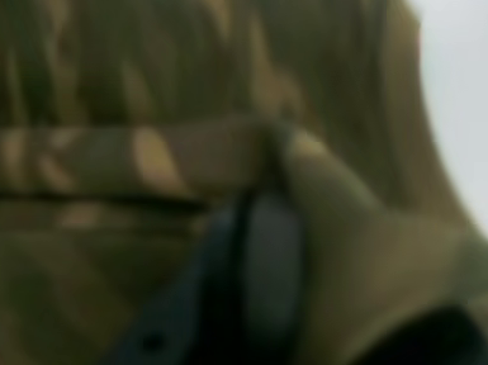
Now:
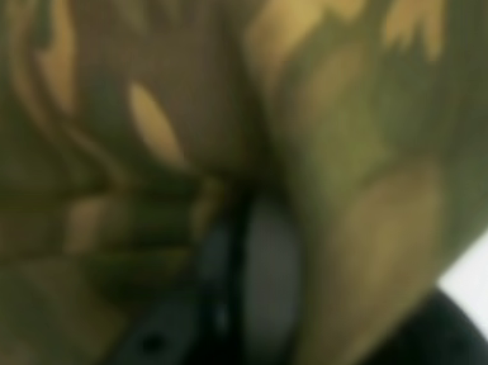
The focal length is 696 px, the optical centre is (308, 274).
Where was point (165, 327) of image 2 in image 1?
on the gripper
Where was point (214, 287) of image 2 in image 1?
on the gripper
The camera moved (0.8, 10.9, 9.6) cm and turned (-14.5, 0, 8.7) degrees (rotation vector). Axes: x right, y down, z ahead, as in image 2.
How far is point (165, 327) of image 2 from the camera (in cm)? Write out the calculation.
Same point in image 1: it moves with the camera, so can't triangulate
Estimated depth ≈ 8.9 cm
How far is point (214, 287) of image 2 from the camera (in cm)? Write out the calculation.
Same point in image 1: it moves with the camera, so can't triangulate
Estimated depth ≈ 9.8 cm
